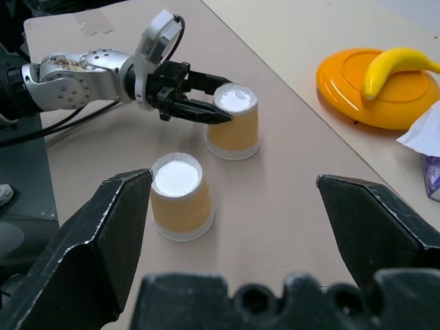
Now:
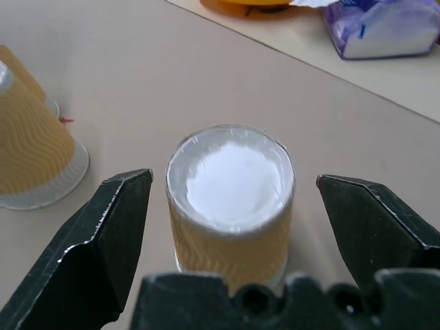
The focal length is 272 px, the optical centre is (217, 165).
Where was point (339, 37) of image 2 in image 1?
[432, 182]
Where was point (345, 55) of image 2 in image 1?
[432, 196]
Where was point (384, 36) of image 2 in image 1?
out of view
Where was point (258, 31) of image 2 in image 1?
[360, 145]
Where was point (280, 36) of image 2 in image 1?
[379, 155]
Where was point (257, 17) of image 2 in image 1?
[363, 128]
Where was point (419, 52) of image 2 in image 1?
out of view
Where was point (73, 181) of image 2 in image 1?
[206, 246]
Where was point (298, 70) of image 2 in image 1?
hidden
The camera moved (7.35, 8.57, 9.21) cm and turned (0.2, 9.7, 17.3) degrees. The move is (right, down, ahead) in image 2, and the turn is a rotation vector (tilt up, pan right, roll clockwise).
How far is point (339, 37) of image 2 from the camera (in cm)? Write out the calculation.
Same point in image 1: (432, 182)
Lens distortion: small
With the camera's turn undone = (432, 182) rotated by (-0.2, -9.7, -17.3) degrees = (362, 130)
Parallax in y = 130 - 37 = 93 px
Pixels from centre = 130 - 165 = -35 px
Depth = (focal length * move down - pixels from centre * move ahead) / parallax = (272 * 8.57 - (-35) * 9.21) / 93 = (2331.04 - (-322.35)) / 93 = 2653.39 / 93 = 28.5 cm
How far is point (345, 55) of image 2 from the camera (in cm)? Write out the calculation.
Same point in image 1: (432, 196)
Lens distortion: small
With the camera's turn undone = (432, 196) rotated by (-0.2, -9.7, -17.3) degrees = (366, 142)
Parallax in y = 142 - 55 = 87 px
Pixels from centre = 142 - 165 = -23 px
Depth = (focal length * move down - pixels from centre * move ahead) / parallax = (272 * 8.57 - (-23) * 9.21) / 87 = (2331.04 - (-211.83)) / 87 = 2542.87 / 87 = 29.2 cm
